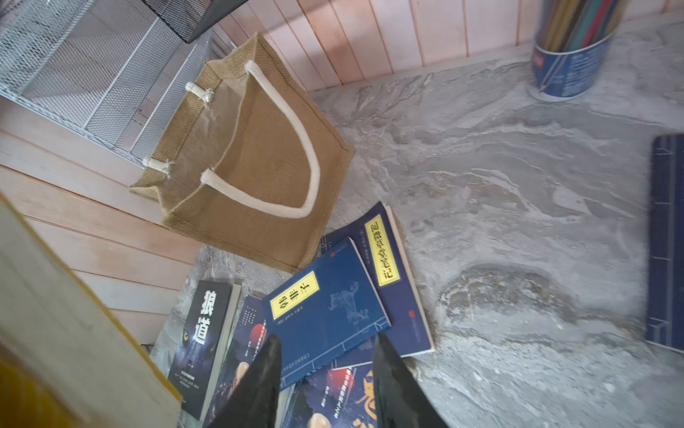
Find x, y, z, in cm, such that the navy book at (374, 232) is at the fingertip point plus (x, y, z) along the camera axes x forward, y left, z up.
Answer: (26.4, -6.7, 2.1)
